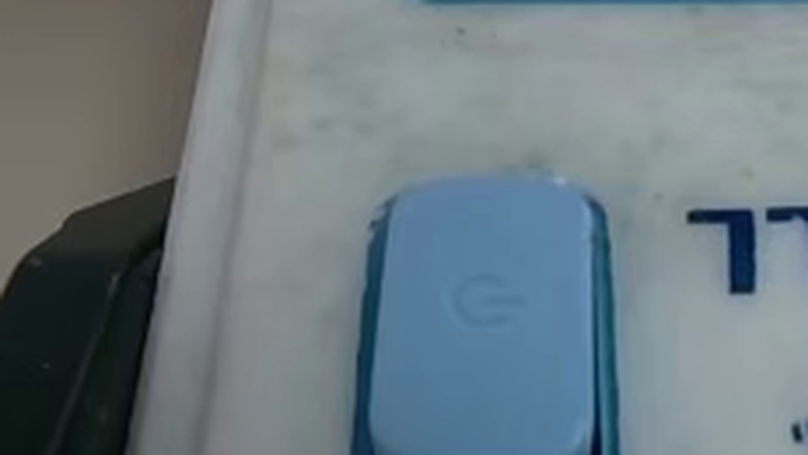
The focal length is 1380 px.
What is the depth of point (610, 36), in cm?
8.1
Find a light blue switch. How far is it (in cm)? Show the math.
Position in the image: (484, 362)
Edge pixels: (369, 346), (599, 346)
Span in pixels = 599 - 369 = 230 px
Actual span ≈ 1.1 cm
Distance from the camera = focal length * actual span / span in pixels = 1380 * 1.1 / 230 = 6.6 cm
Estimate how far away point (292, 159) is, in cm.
7.6
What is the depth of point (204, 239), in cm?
7.3
